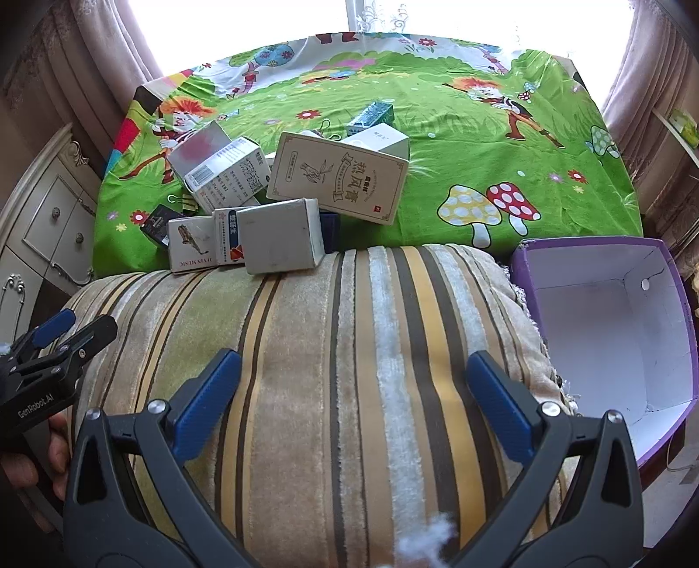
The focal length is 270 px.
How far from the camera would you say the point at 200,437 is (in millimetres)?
65

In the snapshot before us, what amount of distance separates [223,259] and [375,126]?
20.6cm

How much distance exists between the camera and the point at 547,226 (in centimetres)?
21.9

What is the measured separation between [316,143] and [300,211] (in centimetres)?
6.4

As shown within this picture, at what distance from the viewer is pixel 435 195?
0.251 metres

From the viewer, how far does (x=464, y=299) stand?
130 millimetres

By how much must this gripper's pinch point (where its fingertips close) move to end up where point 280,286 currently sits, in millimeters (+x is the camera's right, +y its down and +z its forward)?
(-42, -28, 17)

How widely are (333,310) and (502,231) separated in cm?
18.6

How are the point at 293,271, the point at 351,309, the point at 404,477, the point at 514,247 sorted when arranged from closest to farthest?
the point at 404,477 < the point at 351,309 < the point at 293,271 < the point at 514,247

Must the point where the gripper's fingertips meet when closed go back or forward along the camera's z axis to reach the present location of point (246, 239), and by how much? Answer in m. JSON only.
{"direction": "forward", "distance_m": 0.024}

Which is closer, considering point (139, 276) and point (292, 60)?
point (139, 276)

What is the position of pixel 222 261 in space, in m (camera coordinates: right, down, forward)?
(-0.094, -0.007, 0.176)

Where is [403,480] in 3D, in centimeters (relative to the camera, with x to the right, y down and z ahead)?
(1.6, 6.7, 6.6)

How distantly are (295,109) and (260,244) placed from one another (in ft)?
1.102

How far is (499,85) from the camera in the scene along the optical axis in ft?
1.324

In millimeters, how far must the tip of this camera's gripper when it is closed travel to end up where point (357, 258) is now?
56

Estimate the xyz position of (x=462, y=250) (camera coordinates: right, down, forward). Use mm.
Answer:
(78, -15, 183)

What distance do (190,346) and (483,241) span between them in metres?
0.235

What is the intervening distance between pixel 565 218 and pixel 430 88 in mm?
329

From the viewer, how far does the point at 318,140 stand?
0.175 metres

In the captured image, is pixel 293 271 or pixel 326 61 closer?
pixel 293 271

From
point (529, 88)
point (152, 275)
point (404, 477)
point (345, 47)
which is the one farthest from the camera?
point (345, 47)

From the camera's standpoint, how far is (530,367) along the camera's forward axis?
0.101 metres

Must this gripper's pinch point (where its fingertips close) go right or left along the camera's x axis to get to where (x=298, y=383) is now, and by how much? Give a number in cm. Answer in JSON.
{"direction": "left", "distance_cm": 2.3}

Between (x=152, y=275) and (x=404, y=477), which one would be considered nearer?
(x=404, y=477)

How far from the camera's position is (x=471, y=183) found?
0.254 metres

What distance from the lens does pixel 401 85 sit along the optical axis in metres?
0.393
